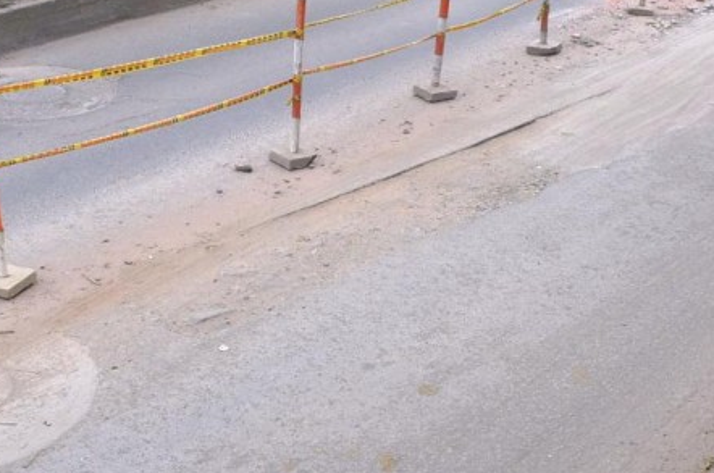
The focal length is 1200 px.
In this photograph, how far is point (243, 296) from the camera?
7.96 m

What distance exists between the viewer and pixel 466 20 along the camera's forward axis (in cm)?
1452

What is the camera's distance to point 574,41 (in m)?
13.8

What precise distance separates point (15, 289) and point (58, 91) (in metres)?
4.55

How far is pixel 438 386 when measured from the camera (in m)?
6.95

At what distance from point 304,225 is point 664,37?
6.69 meters

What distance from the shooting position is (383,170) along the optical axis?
1012 cm

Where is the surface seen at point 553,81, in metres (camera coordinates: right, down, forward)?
(2.05, -1.63, 12.46)

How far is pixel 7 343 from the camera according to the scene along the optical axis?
7.39 m

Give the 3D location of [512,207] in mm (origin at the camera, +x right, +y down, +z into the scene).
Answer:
(1223, -233, 9417)

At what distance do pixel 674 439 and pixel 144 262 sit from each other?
3856 mm

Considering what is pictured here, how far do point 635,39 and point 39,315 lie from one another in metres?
8.56

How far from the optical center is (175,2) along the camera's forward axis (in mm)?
14884

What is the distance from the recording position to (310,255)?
856cm

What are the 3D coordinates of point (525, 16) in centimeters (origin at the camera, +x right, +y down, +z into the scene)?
(208, -271, 1464)

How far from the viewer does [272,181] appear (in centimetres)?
993
